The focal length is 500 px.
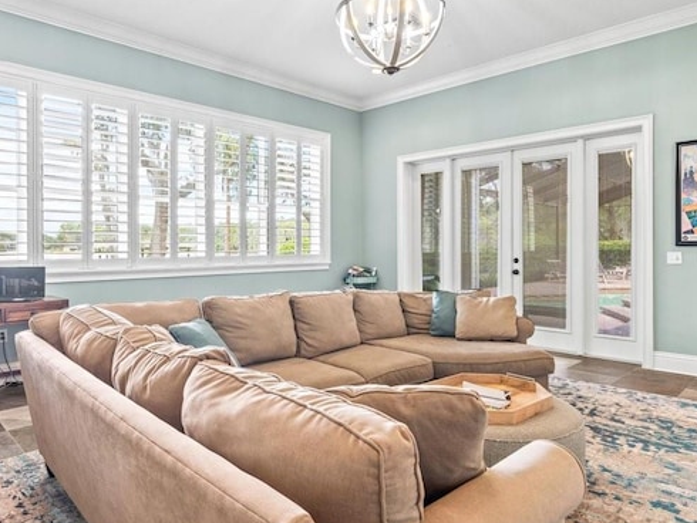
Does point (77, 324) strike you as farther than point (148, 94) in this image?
No

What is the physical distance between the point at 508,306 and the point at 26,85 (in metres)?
4.29

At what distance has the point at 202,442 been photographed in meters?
1.07

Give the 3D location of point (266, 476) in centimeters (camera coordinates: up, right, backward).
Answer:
(-40, -15, -91)

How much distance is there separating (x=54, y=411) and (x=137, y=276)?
10.4ft

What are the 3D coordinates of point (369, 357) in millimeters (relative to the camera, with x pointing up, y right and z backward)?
(-602, 123, -3143)

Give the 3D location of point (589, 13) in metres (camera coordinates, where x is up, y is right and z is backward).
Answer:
(2.20, 2.13, -4.59)

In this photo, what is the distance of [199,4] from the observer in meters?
4.20

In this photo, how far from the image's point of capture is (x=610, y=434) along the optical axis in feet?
10.2

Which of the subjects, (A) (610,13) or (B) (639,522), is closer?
(B) (639,522)

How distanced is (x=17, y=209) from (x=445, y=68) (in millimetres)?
4662

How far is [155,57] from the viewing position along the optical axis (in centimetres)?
490

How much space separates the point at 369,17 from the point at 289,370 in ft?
6.89

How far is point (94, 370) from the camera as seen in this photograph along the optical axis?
1764mm

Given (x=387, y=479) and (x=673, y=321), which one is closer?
(x=387, y=479)

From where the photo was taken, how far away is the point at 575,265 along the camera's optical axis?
17.6 feet

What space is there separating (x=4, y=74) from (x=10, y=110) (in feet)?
0.93

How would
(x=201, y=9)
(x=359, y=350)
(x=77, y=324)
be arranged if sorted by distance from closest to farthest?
(x=77, y=324), (x=359, y=350), (x=201, y=9)

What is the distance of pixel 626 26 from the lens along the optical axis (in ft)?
15.8

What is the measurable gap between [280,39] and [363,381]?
3666 millimetres

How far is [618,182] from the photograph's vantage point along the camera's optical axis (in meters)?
5.15

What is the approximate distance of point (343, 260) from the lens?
6.97 metres

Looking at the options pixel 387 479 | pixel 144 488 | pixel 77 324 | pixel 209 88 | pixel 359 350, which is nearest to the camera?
pixel 387 479
